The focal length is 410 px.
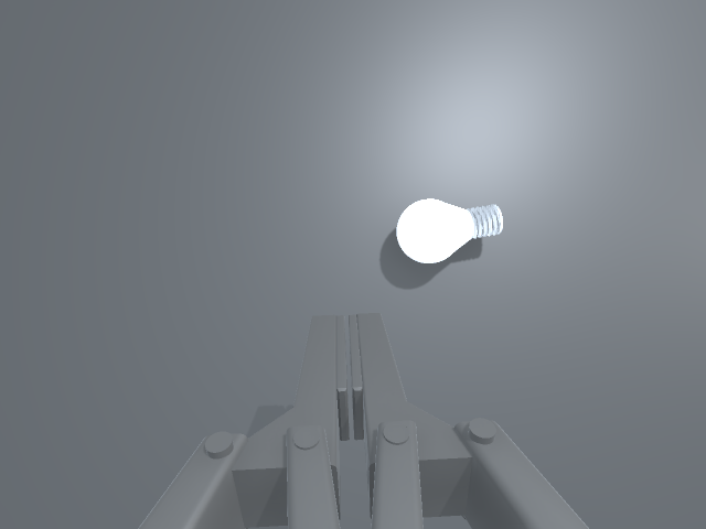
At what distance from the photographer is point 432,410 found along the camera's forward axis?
0.521ft

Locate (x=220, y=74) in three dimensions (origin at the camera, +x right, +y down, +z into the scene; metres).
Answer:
(-0.057, -0.081, 0.177)

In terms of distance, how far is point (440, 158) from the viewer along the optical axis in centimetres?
17.3

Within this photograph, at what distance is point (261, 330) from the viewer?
0.531 ft

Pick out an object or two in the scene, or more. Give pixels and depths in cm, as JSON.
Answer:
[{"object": "bulb", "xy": [444, 228], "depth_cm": 14.5}]

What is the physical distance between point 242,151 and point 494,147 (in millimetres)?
106

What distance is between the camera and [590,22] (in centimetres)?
18.4

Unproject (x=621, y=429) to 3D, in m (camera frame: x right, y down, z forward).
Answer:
(0.103, 0.063, 0.159)

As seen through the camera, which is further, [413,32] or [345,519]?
[413,32]

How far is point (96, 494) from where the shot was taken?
152mm

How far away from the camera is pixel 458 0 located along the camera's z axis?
184 millimetres

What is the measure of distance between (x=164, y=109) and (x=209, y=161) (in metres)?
0.030

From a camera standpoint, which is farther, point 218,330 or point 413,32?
point 413,32

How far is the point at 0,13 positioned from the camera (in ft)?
0.585

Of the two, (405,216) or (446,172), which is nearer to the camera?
(405,216)

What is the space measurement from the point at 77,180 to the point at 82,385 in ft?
0.267

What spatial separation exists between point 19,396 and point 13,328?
0.026 m

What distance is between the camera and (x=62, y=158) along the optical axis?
170mm
